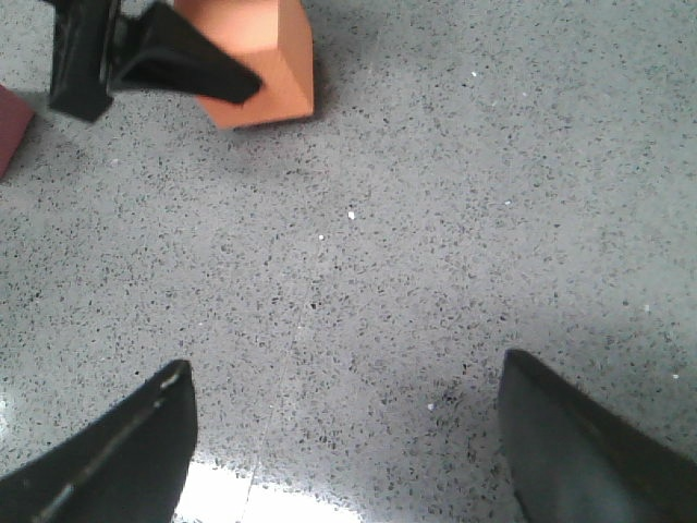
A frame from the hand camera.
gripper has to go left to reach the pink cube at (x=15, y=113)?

Yes.

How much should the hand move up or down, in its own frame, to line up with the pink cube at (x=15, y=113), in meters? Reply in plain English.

The TCP, moving up or down in the gripper frame to center on the pink cube at (x=15, y=113), needs to go 0.028 meters up.

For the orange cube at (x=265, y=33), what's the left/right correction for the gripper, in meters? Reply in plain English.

Taken left-right from the claw, the orange cube at (x=265, y=33) is located 0.045 meters left.

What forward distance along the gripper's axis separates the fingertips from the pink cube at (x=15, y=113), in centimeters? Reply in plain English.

Along the gripper's pointing direction, the pink cube at (x=15, y=113) lies ahead of the fingertips by 27.6 centimeters.

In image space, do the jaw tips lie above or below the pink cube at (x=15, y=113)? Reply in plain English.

The jaw tips appear below the pink cube at (x=15, y=113) in the camera image.

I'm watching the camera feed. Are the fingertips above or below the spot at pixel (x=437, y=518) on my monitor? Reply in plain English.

The fingertips appear above the spot at pixel (x=437, y=518) in the picture.

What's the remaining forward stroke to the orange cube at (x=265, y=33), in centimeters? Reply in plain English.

Along the gripper's pointing direction, the orange cube at (x=265, y=33) lies ahead of the fingertips by 19.5 centimeters.

